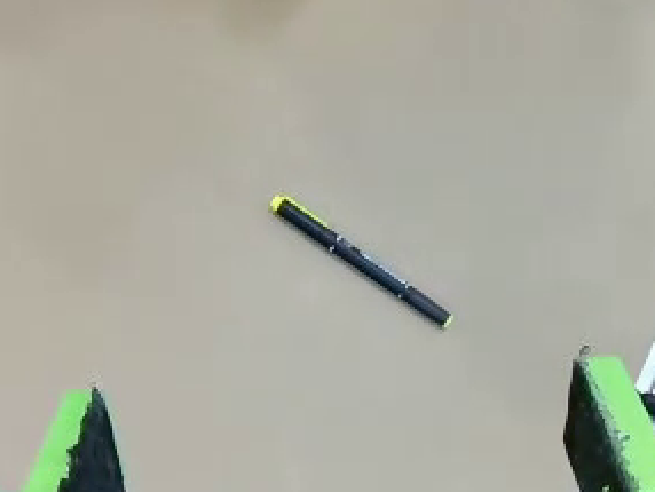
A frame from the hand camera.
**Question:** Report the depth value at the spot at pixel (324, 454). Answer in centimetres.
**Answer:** Roughly 48.1 centimetres.

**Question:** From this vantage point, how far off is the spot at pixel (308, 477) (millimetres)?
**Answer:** Roughly 475 millimetres from the viewpoint.

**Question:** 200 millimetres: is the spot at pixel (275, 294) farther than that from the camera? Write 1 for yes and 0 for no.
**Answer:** 1

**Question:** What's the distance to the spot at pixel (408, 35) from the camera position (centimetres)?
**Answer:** 57.3 centimetres or so.

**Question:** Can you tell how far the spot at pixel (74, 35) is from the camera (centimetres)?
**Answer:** It's 54.5 centimetres away.

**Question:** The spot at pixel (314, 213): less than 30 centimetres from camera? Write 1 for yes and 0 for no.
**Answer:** 0

